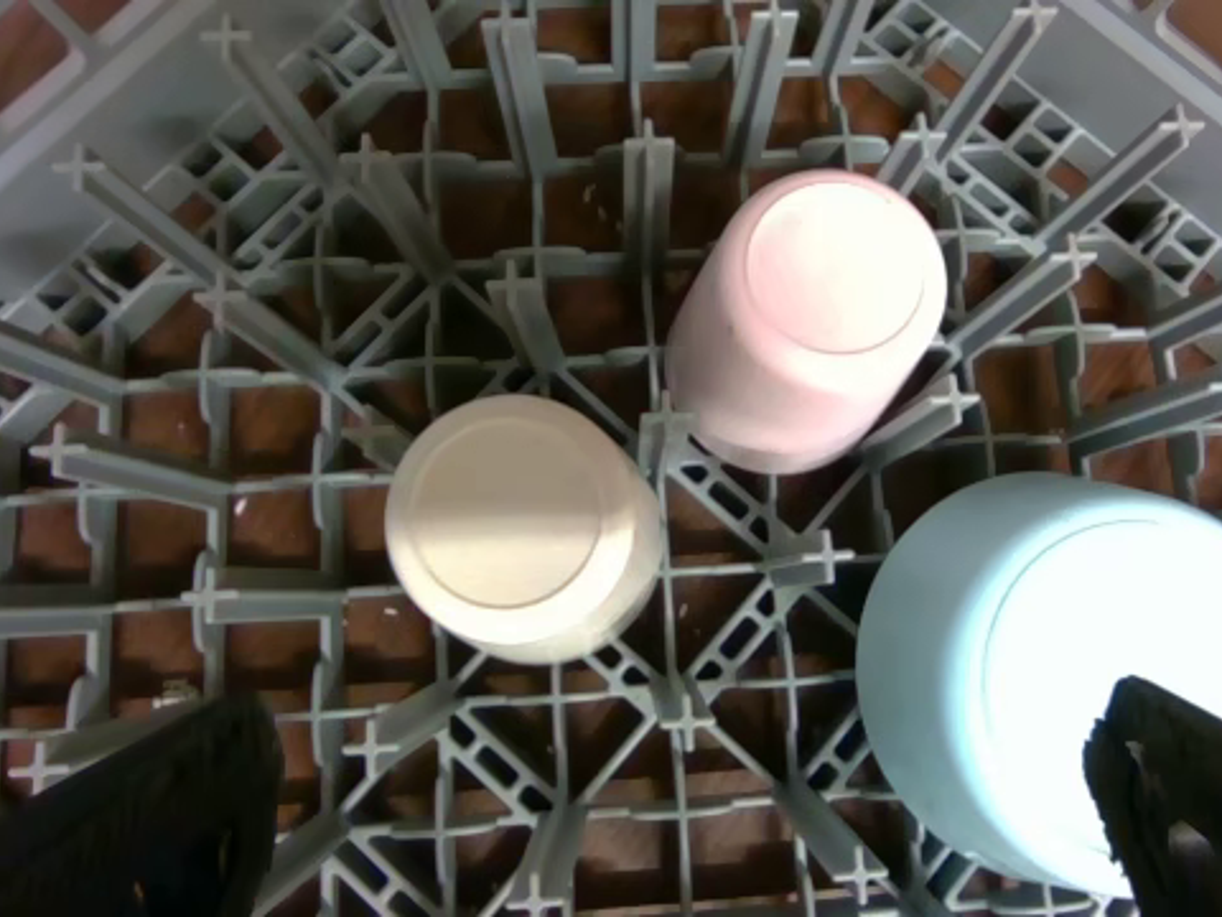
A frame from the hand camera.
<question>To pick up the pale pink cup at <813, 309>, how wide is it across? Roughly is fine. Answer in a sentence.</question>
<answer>Edge to edge, the pale pink cup at <813, 309> spans 6 cm.</answer>
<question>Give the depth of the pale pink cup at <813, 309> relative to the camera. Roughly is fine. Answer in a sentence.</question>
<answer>The z-distance from the camera to the pale pink cup at <813, 309> is 20 cm.</answer>
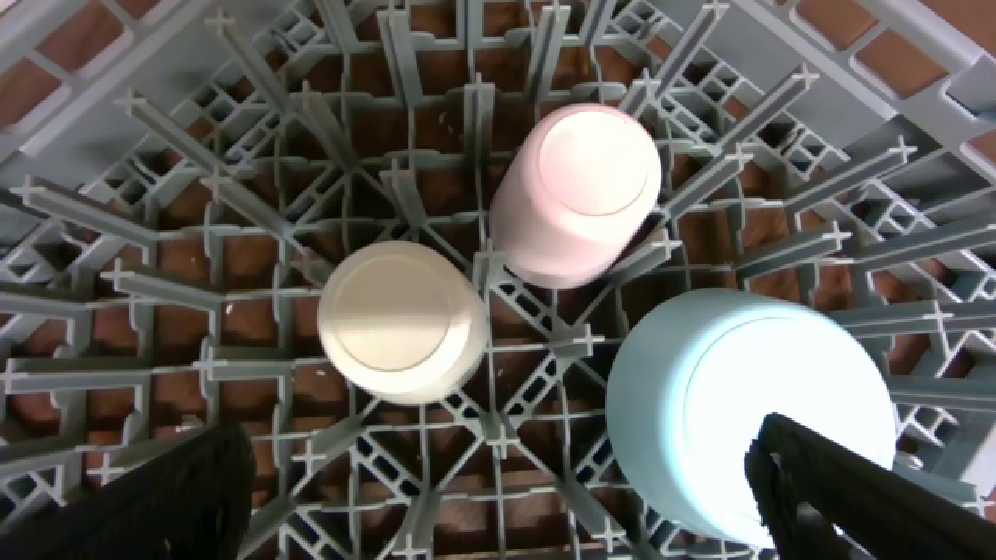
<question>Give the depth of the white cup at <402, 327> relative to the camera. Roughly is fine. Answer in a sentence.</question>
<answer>The z-distance from the camera to the white cup at <402, 327> is 19 cm.</answer>
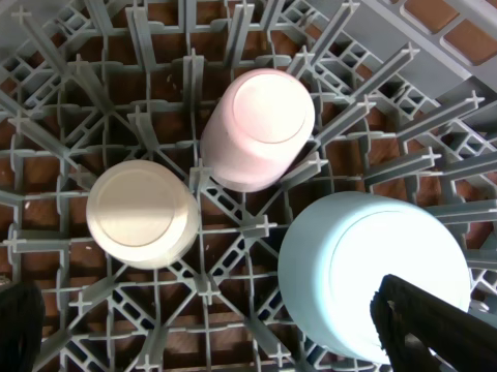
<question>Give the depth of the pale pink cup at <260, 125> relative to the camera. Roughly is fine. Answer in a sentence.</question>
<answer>The z-distance from the camera to the pale pink cup at <260, 125> is 20 cm.</answer>
